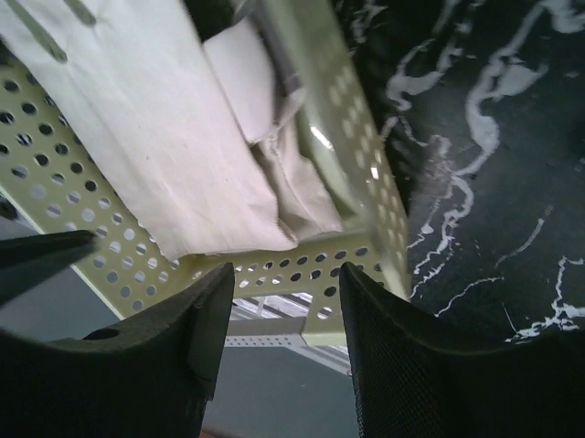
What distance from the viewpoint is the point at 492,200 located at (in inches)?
8.08

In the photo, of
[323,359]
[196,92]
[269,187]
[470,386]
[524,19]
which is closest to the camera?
[470,386]

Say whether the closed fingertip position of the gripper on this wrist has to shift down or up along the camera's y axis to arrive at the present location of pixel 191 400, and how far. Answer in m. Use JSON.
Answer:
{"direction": "down", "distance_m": 0.023}

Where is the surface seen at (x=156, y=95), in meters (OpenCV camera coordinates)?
(-0.082, -0.077, 0.216)

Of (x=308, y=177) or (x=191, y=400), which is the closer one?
(x=191, y=400)

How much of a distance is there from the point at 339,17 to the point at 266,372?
0.37 metres

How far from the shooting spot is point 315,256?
247 mm

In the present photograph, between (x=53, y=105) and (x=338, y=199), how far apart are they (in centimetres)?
20.0

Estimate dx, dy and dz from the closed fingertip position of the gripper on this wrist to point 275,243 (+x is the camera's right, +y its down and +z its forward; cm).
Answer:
(-0.9, -0.6, 9.4)

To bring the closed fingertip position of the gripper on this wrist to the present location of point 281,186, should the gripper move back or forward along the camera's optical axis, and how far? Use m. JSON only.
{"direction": "forward", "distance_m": 0.073}

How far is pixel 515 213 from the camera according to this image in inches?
8.08

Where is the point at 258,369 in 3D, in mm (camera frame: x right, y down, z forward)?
(-40, 170, 414)

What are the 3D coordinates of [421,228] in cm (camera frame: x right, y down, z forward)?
(8.3, 0.4, 23.2)

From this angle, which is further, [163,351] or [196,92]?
[196,92]

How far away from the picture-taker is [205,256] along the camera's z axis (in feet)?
1.00

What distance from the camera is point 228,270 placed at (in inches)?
5.28

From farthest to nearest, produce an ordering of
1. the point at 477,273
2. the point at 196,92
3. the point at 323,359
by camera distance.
the point at 323,359, the point at 477,273, the point at 196,92

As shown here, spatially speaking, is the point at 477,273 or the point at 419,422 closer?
the point at 419,422

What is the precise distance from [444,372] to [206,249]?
0.838 ft

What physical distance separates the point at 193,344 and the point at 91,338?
23mm

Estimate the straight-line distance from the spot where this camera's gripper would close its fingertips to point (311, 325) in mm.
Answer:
67

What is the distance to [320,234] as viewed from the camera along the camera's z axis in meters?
0.25

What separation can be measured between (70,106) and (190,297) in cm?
19.9

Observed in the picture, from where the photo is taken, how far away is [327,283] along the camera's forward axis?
8.74 inches

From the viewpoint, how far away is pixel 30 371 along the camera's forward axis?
3.7 cm

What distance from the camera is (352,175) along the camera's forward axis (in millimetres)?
136

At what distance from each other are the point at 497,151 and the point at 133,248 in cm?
25.3
